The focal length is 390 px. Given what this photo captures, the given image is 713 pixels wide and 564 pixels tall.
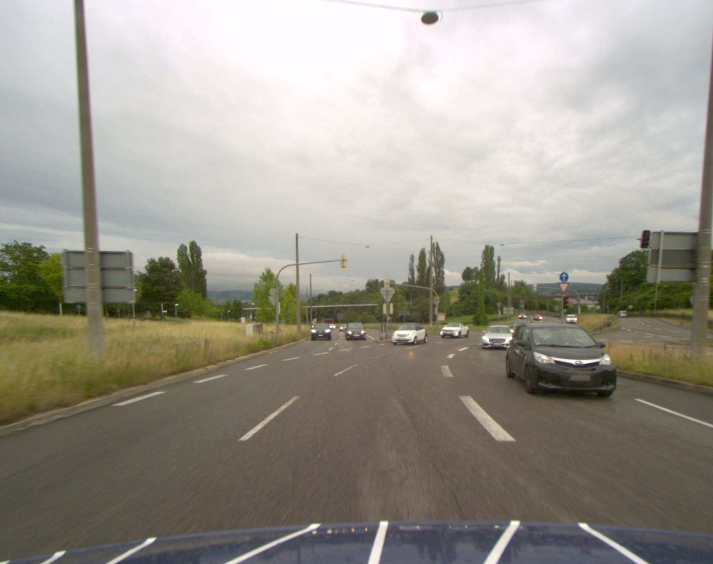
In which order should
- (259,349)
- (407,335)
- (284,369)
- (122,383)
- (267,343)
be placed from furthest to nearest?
1. (407,335)
2. (267,343)
3. (259,349)
4. (284,369)
5. (122,383)

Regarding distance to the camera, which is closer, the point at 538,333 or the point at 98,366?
the point at 538,333

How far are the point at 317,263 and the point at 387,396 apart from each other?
21033 millimetres

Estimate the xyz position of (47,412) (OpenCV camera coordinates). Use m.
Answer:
(-5.47, 2.36, 7.12)

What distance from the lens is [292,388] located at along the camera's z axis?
32.0 feet

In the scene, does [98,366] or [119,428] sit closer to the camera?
[119,428]

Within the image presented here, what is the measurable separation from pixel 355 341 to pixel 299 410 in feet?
83.2

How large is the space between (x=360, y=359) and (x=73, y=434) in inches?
467

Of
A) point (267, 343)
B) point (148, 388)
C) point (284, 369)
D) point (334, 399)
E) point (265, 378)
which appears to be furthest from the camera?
point (267, 343)

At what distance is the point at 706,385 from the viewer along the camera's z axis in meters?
8.51

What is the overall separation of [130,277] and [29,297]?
61437 millimetres

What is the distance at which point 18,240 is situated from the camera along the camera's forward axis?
6207 cm

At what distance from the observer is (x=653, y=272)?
11259 millimetres

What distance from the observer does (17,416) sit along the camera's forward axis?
21.6 ft

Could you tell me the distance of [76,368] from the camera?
32.3 feet

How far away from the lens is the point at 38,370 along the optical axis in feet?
30.6

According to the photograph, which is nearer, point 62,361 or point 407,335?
point 62,361

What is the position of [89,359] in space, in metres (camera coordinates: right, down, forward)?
(-7.48, 2.24, 11.38)

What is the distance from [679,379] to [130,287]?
1546 centimetres

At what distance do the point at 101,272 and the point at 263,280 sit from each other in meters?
36.7

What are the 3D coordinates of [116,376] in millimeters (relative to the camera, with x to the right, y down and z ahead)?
(-5732, 2306, 9595)

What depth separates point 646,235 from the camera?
21068mm

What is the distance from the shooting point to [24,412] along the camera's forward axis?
679 cm
